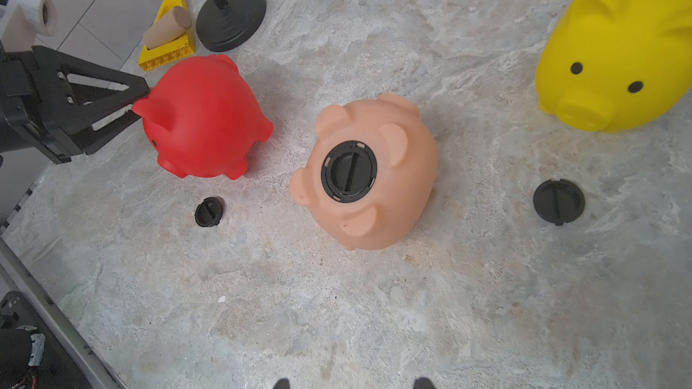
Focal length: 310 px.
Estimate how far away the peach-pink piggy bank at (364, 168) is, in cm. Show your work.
Physical span ≈ 9.6 cm
Edges: (314, 146), (428, 196)
Span in the image = √((428 - 314)² + (196 - 146)²) = 124 px
Distance = focal length × physical span / span in the image = 310 × 9.6 / 124 = 24.0 cm
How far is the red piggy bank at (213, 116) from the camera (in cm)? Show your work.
Physical span ≈ 10.8 cm
Edges: (158, 151), (252, 92)
Span in the image = √((252 - 158)² + (151 - 92)²) = 111 px
Distance = focal length × physical span / span in the image = 310 × 10.8 / 111 = 30.2 cm
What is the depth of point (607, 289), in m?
0.240
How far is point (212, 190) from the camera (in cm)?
38.9
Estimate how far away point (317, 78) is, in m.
0.398
